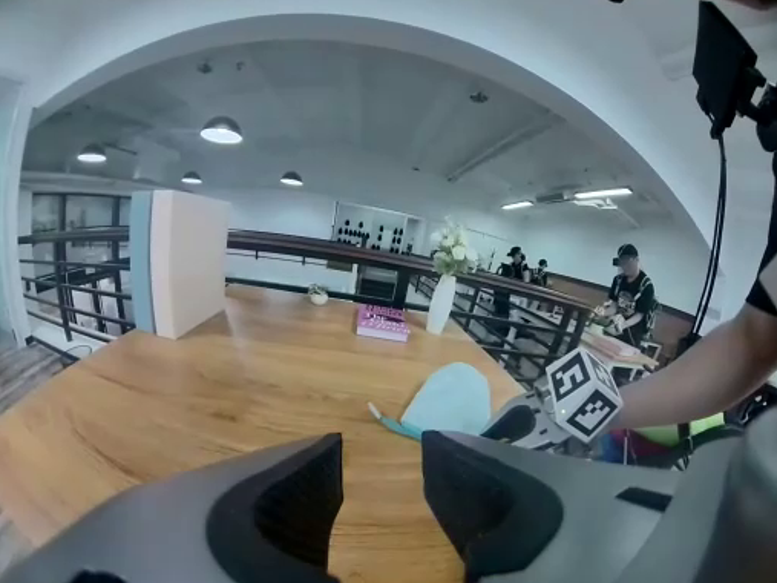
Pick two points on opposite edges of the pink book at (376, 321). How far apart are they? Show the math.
Real size ≈ 16.4 cm
Edges: (357, 318), (408, 327)
Size in the image = √((408 - 357)² + (327 - 318)²) = 52 px
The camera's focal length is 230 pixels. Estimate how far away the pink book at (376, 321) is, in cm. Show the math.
Depth = focal length · real size / size in the image = 230 · 16.4 / 52 = 72.5 cm
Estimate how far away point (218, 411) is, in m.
0.30
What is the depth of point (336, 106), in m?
3.05
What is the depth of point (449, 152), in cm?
401.8
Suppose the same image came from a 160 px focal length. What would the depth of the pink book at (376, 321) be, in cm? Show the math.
Depth = focal length · real size / size in the image = 160 · 16.4 / 52 = 50.5 cm
